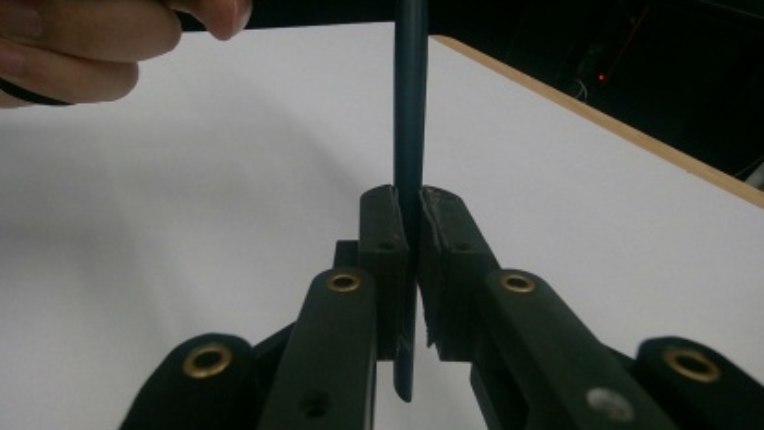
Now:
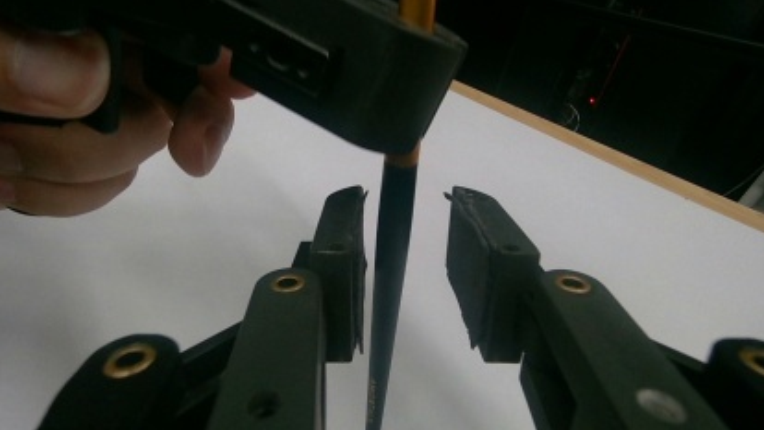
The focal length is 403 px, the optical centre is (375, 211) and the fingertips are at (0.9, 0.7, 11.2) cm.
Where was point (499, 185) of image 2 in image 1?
[501, 153]
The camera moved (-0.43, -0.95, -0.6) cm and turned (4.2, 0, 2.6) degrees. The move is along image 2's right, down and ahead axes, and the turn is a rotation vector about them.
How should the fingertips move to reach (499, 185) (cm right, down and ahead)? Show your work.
Same point in image 1: (501, 153)
Lens distortion: small
Without the rotation = (501, 153) rotated by (-4.2, 0, -2.6) degrees = (498, 177)
Disparity in y = 177 - 185 = -8 px, too small to triangulate
Estimated depth ≈ 33.6 cm
Right of the camera = (x - centre x) × depth / focal length = (499 - 375) × 33.6 / 403 = 10.3 cm
Down from the camera = (y - centre y) × depth / focal length = (185 - 211) × 33.6 / 403 = -2.2 cm
From the fingertips = (right, down, depth) - fingertips = (10.3, -2.2, 33.6) - (0.9, 0.7, 11.2) = (9.4, -2.9, 22.4) cm
Is that point where the fingertips would close? no
